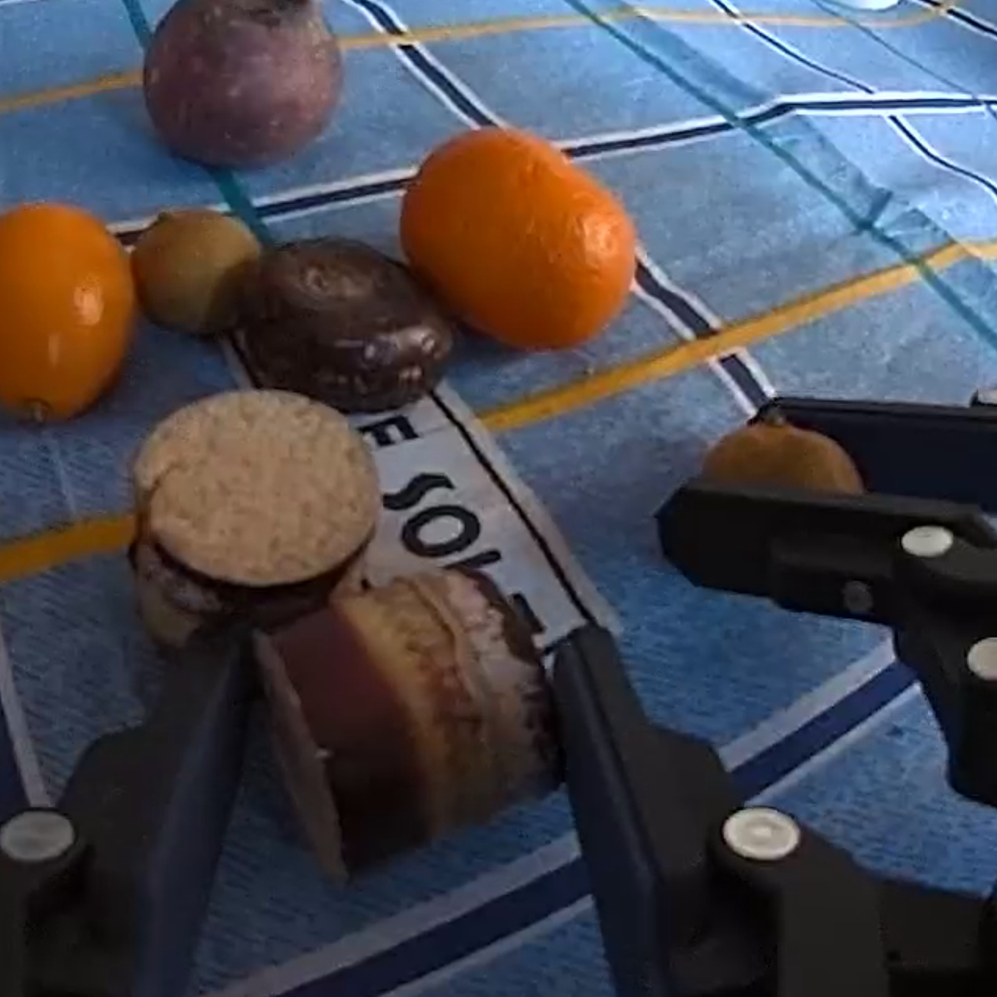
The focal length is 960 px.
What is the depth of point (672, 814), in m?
0.08
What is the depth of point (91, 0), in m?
0.30
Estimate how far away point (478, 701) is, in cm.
10.4
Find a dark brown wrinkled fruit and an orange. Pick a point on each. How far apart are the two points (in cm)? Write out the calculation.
Dark brown wrinkled fruit: pixel (343, 325), depth ≈ 16.2 cm
Orange: pixel (525, 248), depth ≈ 17.0 cm
Gap across the image ≈ 3.5 cm
Depth gap = 17.0 − 16.2 = 0.8 cm
Straight-line distance = √(gap across the image² + depth gap²) = √(3.5² + 0.8²) = 3.6 cm
